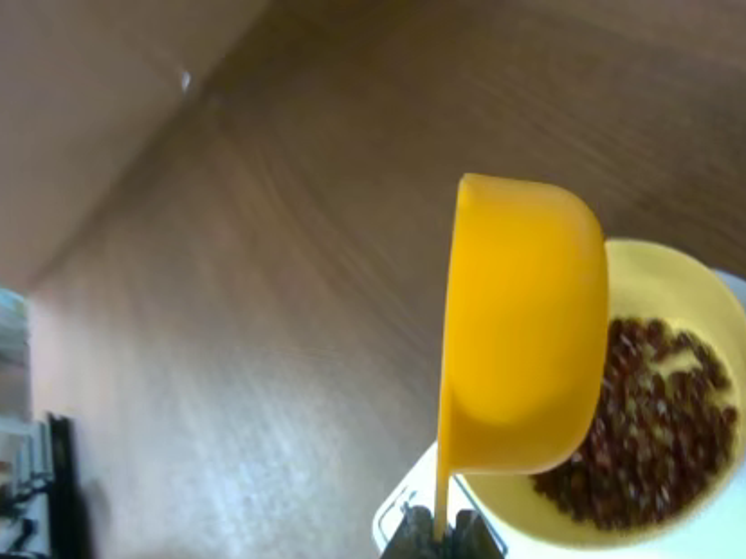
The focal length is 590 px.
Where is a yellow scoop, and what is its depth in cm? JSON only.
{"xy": [525, 318], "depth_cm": 10.6}
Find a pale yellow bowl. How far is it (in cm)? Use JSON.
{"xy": [665, 287], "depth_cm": 23.6}
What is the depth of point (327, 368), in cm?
42.4
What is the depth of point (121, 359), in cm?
59.7
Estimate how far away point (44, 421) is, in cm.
58.4
